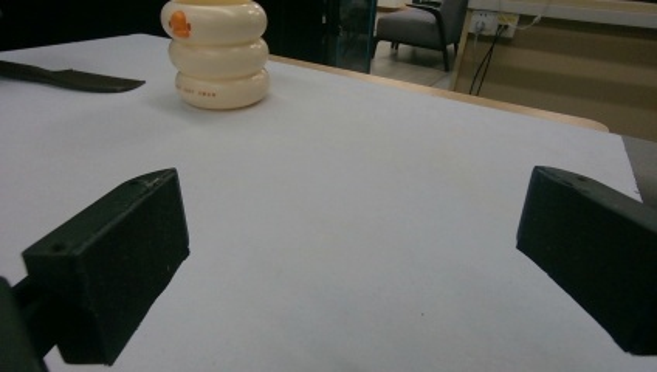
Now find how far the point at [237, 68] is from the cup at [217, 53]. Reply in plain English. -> roughly 0.9 inches
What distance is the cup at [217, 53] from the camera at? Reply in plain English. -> Close to 12.7 inches.
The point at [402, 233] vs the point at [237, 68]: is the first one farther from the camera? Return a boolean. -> False
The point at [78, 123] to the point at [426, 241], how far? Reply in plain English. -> They're about 13.2 inches apart.
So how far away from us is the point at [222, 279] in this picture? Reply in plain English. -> I'd estimate 6.8 inches.
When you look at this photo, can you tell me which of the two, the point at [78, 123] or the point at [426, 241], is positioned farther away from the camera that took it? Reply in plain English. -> My answer is the point at [78, 123].
